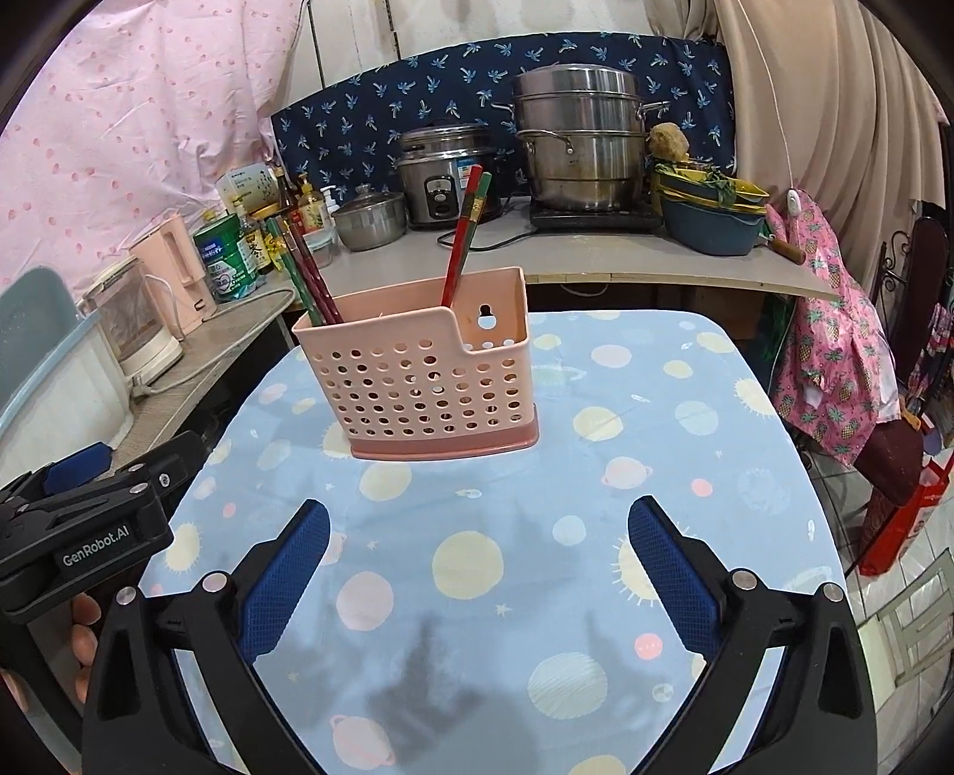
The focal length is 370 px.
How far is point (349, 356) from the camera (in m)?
0.276
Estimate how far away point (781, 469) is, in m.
0.250
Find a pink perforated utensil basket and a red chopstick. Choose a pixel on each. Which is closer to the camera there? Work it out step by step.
Pink perforated utensil basket: at (415, 380), depth ≈ 28.6 cm
Red chopstick: at (475, 170), depth ≈ 21.5 cm
Compare the depths: 21.5 < 28.6
Answer: red chopstick
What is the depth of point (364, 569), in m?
0.259
